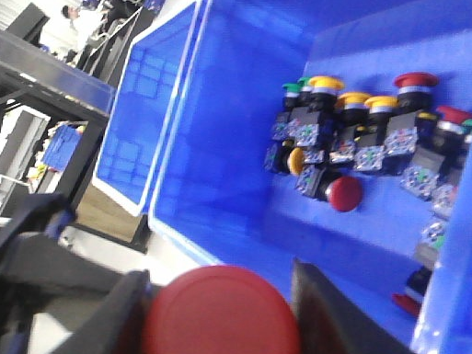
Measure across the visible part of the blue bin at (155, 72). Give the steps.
Real span ≈ 32.1 cm
Edges: (117, 203), (170, 19)
Span in the image = sqrt((170 - 117)^2 + (203 - 19)^2) = 191 px
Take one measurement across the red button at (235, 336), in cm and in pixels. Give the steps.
Real span ≈ 3.4 cm
Edges: (143, 336), (298, 336)
Span in the image = 298 - 143 = 155 px
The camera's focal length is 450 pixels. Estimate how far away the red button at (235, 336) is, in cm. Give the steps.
Distance = focal length * real span / span in the image = 450 * 3.4 / 155 = 9.9 cm
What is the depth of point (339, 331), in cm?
8.1
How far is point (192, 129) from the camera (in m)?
0.58
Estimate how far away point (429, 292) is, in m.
0.20
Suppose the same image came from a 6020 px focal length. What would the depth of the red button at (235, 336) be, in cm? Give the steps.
Distance = focal length * real span / span in the image = 6020 * 3.4 / 155 = 132.1 cm
